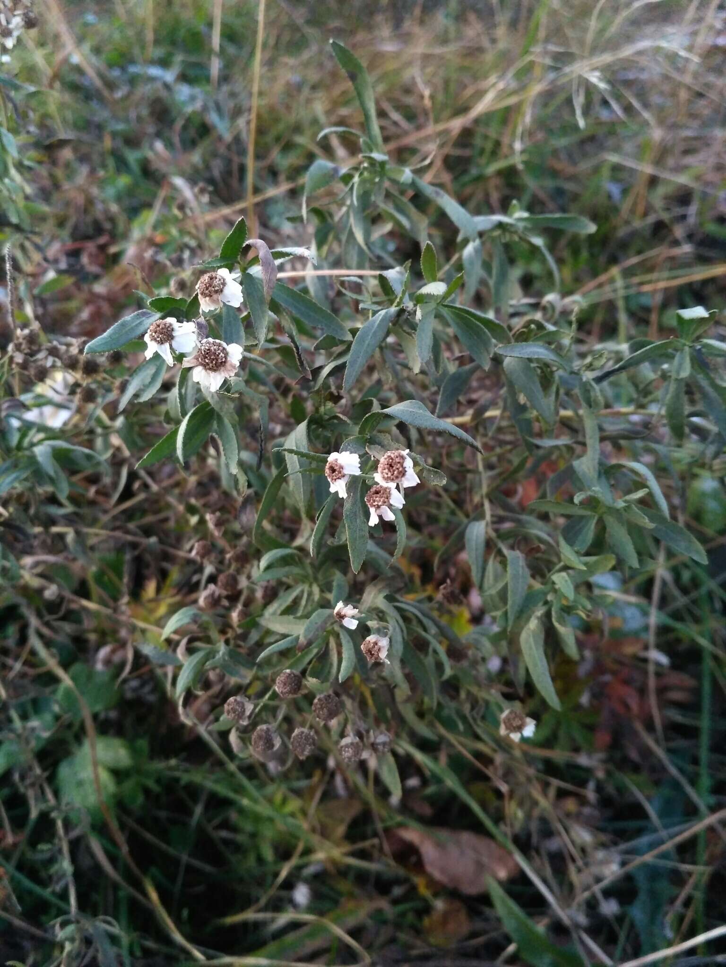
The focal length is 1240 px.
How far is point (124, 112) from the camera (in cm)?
65.9
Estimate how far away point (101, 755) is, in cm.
45.5
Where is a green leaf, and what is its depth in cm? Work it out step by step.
Position in the image: (415, 419)
Opposite edges: (369, 413), (477, 443)
Apparent size = √((477 - 369)² + (443 - 413)²) = 112 px
Real size ≈ 2.9 cm
Depth = focal length × real size / apparent size = 1240 × 2.9 / 112 = 32.1 cm
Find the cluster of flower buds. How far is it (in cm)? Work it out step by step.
Position in the image: (384, 478)
Opposite edges: (325, 470), (419, 482)
Apparent size = √((419 - 325)² + (482 - 470)²) = 95 px
Real size ≈ 2.5 cm
Depth = focal length × real size / apparent size = 1240 × 2.5 / 95 = 32.6 cm
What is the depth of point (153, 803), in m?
0.49
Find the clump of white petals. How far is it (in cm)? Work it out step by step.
Position in the image: (214, 363)
Opposite edges: (192, 378), (239, 345)
Apparent size = √((239 - 192)² + (378 - 345)²) = 57 px
Real size ≈ 1.5 cm
Depth = focal length × real size / apparent size = 1240 × 1.5 / 57 = 32.6 cm
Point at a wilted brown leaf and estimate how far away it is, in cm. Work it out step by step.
Position in the image: (460, 858)
Opposite edges: (395, 833), (513, 875)
Apparent size = √((513 - 395)² + (875 - 833)²) = 125 px
Real size ≈ 4.8 cm
Depth = focal length × real size / apparent size = 1240 × 4.8 / 125 = 47.6 cm
